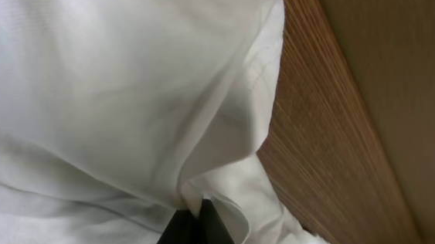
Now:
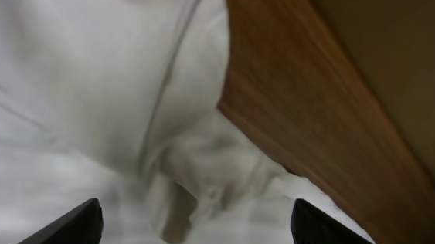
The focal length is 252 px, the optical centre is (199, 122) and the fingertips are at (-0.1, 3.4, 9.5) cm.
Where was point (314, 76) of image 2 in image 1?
[331, 121]
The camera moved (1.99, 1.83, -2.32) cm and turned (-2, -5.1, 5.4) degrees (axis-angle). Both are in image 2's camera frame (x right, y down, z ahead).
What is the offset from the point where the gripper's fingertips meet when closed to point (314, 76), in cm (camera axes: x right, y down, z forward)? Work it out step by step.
Match in image 1: (331, 121)
Lens distortion: small
Without the rotation = (331, 121) rotated by (2, 5.1, -5.4) degrees = (360, 98)
Shift in x = 360 - 314 = 46 px
Pixels from centre = 360 - 199 = 161 px
Depth = (focal length * move right - pixels from centre * move ahead) / shift = (252 * 1.99 - 161 * (-2.32)) / 46 = (501.48 - (-373.52)) / 46 = 875 / 46 = 19.0 cm
Right of the camera = (x - centre x) * depth / focal length = (314 - 199) * 19.0 / 252 = 8.7 cm
Down from the camera = (y - centre y) * depth / focal length = (76 - 122) * 19.0 / 252 = -3.5 cm
From the fingertips = (right, down, depth) - fingertips = (8.7, -3.5, 19.0) - (-0.1, 3.4, 9.5) = (8.8, -6.9, 9.5) cm
Between the fingers? no
